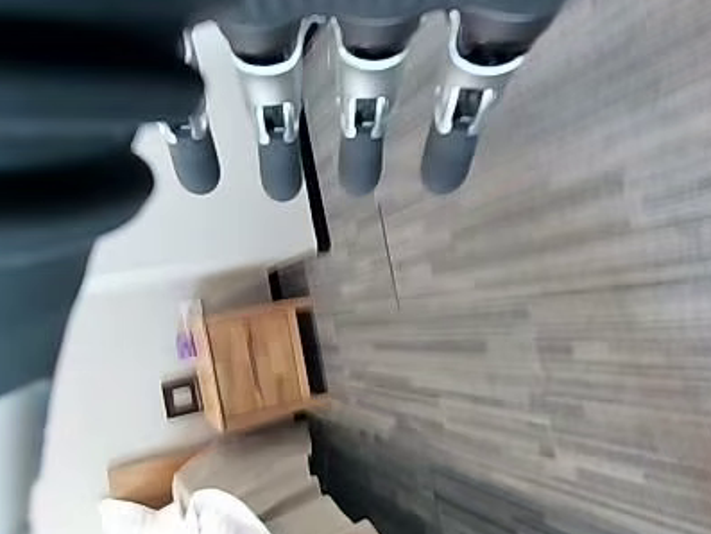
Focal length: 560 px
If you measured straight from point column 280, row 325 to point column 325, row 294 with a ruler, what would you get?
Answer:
~19.6 cm
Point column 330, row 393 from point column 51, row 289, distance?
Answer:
~191.7 cm
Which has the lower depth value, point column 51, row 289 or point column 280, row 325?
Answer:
point column 51, row 289
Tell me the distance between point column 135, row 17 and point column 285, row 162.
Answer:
~10.6 cm
